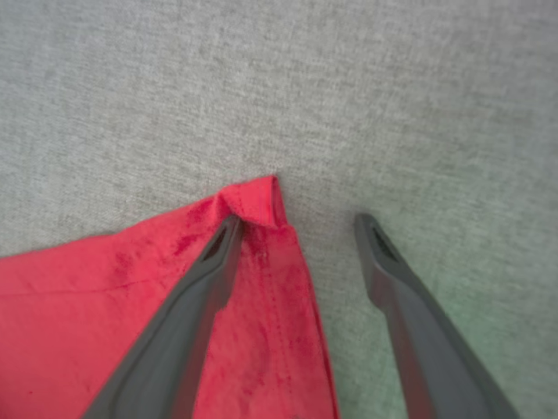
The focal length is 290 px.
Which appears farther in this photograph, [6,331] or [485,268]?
[6,331]

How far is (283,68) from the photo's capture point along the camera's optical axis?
89 mm

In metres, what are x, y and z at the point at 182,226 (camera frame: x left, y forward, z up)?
(0.034, 0.102, -0.006)

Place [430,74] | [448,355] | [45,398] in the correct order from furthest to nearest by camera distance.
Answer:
[45,398], [430,74], [448,355]

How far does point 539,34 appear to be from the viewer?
0.240ft

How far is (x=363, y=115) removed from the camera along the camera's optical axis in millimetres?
85

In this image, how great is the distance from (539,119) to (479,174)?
0.022 m

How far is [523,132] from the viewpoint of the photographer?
0.076m

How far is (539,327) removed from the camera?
0.266ft

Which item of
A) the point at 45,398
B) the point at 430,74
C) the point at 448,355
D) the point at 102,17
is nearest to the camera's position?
the point at 448,355

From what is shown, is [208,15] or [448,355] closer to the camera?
[448,355]

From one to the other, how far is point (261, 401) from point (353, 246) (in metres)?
0.070

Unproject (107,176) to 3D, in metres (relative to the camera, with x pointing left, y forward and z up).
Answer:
(0.063, 0.107, 0.012)

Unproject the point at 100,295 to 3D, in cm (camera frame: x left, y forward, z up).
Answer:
(7.1, 11.6, -3.4)

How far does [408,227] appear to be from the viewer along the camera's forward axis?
86 mm

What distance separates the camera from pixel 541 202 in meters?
0.077

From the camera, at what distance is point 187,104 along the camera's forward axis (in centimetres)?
9.7

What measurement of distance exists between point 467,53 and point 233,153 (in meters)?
0.077

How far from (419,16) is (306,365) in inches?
4.65

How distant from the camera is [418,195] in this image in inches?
3.31

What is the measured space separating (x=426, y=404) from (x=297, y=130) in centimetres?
7.8

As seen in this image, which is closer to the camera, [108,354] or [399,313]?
[399,313]

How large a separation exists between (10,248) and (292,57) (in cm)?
13.9
